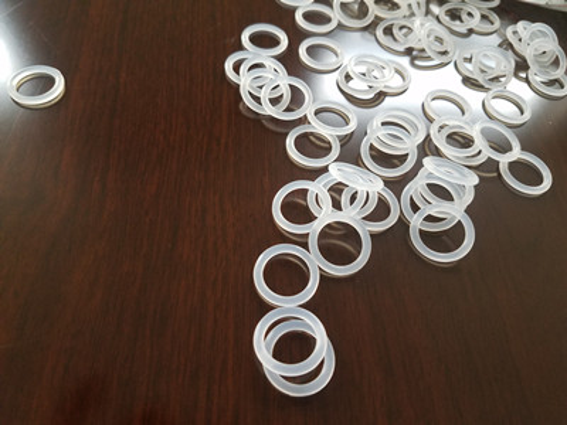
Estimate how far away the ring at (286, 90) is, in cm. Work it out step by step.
Edges: (259, 97), (312, 97)
Real size ≈ 2.5 cm
Size in pixels = 312 − 259 = 53 px
Focal length ≈ 430 px
Distance from the camera = focal length × real size ÷ size in pixels = 430 × 2.5 ÷ 53 = 20.3 cm
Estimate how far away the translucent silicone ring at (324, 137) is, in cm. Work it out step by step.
Edges: (285, 146), (340, 146)
Real size ≈ 2.5 cm
Size in pixels = 340 − 285 = 55 px
Distance from the camera = focal length × real size ÷ size in pixels = 430 × 2.5 ÷ 55 = 19.5 cm
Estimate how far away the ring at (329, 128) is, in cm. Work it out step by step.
Edges: (308, 110), (356, 127)
Real size ≈ 2.9 cm
Size in pixels = √((356 − 308)² + (127 − 110)²) = 51 px
Distance from the camera = focal length × real size ÷ size in pixels = 430 × 2.9 ÷ 51 = 24.5 cm
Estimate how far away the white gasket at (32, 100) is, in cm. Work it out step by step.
Edges: (7, 87), (65, 87)
Real size ≈ 3.2 cm
Size in pixels = 65 − 7 = 58 px
Distance from the camera = focal length × real size ÷ size in pixels = 430 × 3.2 ÷ 58 = 23.7 cm
